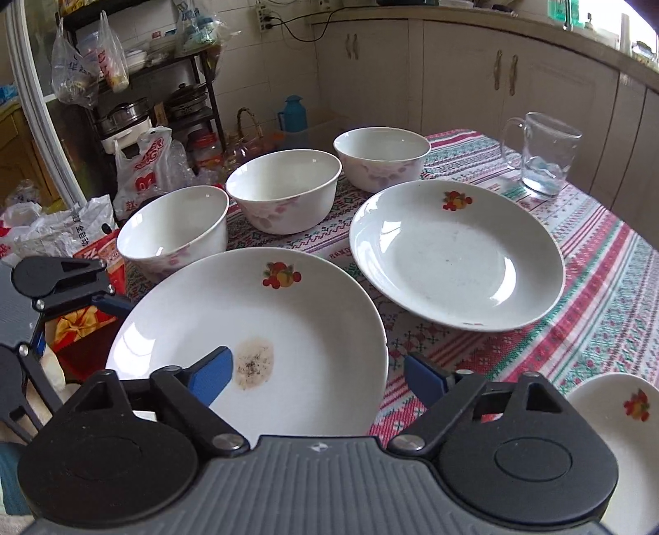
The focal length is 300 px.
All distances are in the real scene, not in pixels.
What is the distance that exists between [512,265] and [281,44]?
1771 mm

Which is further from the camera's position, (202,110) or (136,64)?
(202,110)

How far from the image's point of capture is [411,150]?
33.0 cm

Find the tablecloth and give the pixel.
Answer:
(597, 296)

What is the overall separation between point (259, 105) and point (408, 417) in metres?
1.799

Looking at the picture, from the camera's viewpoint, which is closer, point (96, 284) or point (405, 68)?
point (96, 284)

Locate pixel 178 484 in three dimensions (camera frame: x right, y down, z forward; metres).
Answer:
(-0.023, 0.033, 0.039)

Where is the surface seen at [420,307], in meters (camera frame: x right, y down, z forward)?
(0.074, 0.017, 0.216)

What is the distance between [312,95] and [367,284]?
1.808m

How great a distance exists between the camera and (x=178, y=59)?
92.2 centimetres

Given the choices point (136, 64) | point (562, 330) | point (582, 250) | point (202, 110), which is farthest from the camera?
point (202, 110)

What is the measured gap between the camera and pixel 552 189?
29.8 centimetres

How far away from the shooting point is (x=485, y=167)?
14.61 inches

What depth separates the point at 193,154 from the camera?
1332mm

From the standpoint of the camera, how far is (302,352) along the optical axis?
0.201 m

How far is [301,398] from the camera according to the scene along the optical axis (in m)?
0.178

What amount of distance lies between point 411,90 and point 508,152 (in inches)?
35.31

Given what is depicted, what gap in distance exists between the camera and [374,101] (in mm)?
1306
